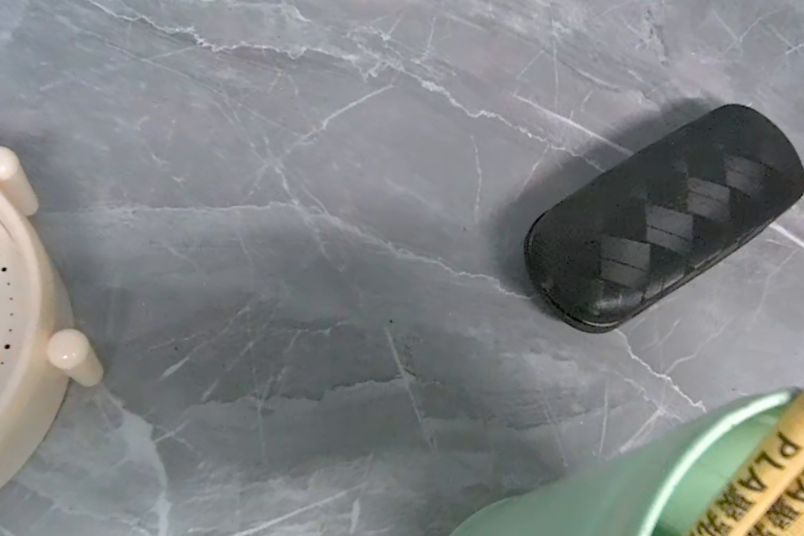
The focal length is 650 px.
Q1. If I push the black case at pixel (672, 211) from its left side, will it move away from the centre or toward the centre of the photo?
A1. away from the centre

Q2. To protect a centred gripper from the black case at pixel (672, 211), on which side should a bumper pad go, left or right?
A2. right

